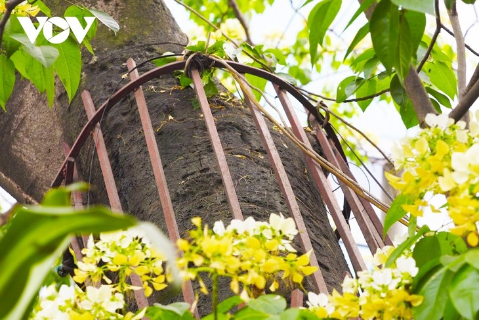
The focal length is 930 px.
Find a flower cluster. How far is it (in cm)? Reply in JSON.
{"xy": [245, 254], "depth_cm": 155.3}
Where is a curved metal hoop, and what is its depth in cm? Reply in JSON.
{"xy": [169, 69], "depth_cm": 239.6}
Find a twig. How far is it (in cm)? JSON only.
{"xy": [303, 146], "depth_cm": 222.2}
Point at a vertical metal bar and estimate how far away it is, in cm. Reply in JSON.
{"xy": [158, 172], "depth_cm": 218.2}
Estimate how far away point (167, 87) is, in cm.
272.9
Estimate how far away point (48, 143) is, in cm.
301.5
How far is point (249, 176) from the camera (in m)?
2.430
